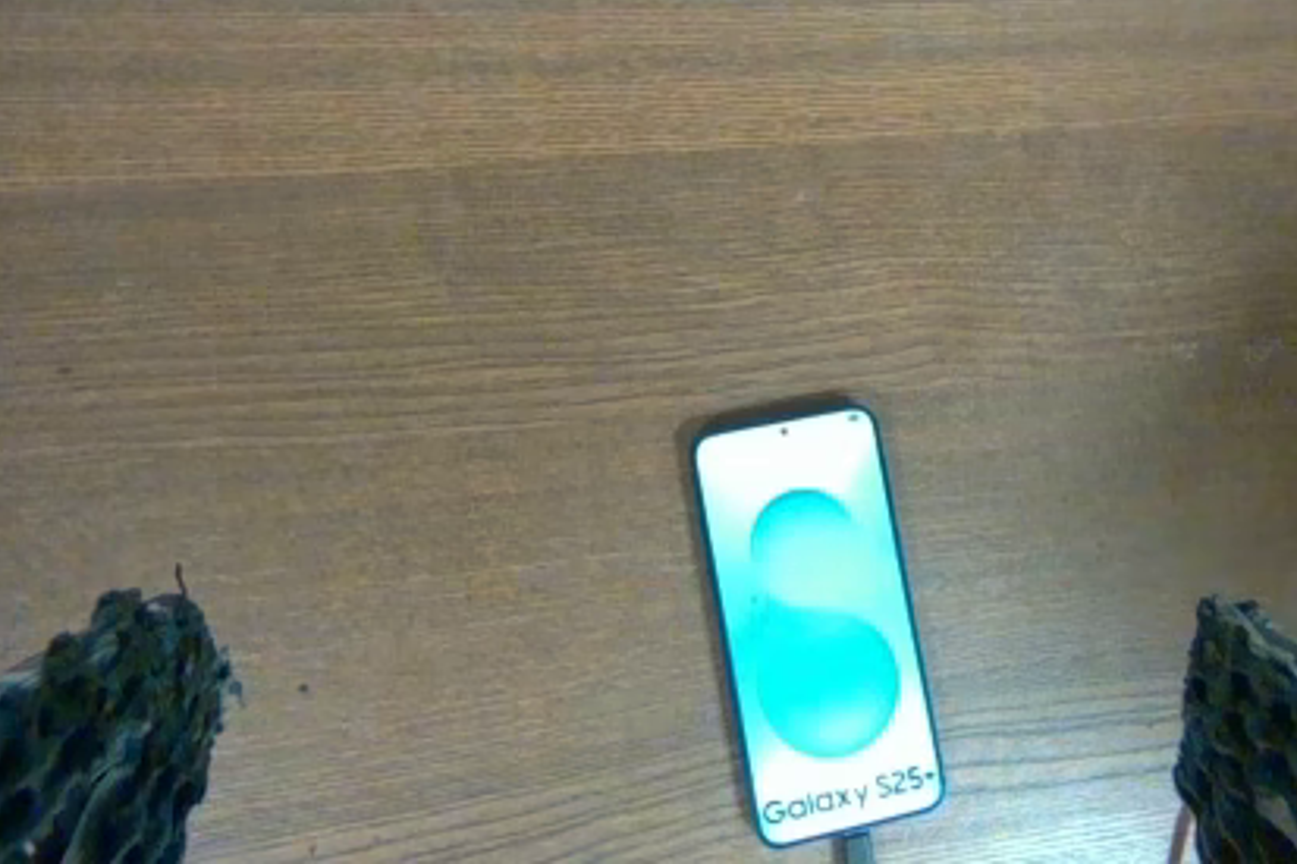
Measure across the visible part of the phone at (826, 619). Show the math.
Real size ~ 7.3 cm
Edges: (728, 638), (910, 604)
Apparent size = sqrt((910 - 728)**2 + (638 - 604)**2) = 185 px
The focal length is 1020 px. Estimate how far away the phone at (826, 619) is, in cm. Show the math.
Distance = focal length * real size / apparent size = 1020 * 7.3 / 185 = 40.2 cm
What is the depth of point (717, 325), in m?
0.414
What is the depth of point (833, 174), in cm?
43.1
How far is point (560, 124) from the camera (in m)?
0.415
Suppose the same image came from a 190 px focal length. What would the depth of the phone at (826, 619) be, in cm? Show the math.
Distance = focal length * real size / apparent size = 190 * 7.3 / 185 = 7.5 cm
